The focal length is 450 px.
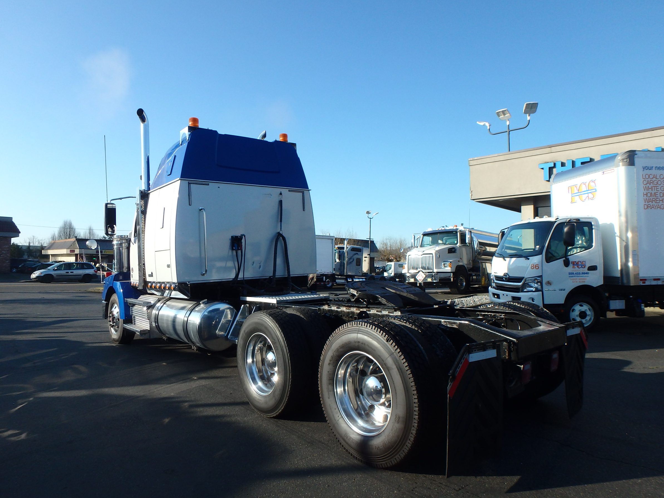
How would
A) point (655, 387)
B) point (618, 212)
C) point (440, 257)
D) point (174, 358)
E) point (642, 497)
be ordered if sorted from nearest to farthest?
1. point (642, 497)
2. point (655, 387)
3. point (174, 358)
4. point (618, 212)
5. point (440, 257)

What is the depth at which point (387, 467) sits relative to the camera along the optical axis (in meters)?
3.29

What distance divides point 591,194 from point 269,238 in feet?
23.7

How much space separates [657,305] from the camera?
990cm

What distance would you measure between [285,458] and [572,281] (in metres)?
7.73

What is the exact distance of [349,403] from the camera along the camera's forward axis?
12.2ft

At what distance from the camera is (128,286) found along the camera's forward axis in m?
8.36

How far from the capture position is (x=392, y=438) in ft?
10.4

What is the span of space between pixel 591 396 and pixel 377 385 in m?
3.06

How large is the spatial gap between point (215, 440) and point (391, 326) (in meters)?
1.92

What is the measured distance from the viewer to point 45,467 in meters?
3.49

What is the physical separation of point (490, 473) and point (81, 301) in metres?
19.4

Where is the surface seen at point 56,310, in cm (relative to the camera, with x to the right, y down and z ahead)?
(-931, 207, 1507)

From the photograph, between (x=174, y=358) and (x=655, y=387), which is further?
(x=174, y=358)

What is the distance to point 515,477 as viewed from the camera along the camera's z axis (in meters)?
3.21

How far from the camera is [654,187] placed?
8.96 m

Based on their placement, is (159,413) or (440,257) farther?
(440,257)

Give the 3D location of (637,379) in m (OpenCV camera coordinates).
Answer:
(3.96, 1.70, 5.82)

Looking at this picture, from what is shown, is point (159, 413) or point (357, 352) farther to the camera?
point (159, 413)

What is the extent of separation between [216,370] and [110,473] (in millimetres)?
3108

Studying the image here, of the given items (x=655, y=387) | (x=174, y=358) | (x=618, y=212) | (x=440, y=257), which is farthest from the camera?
(x=440, y=257)

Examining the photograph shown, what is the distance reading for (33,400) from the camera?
5198mm

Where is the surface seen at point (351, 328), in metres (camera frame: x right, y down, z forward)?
(0.15, 0.64, 3.61)
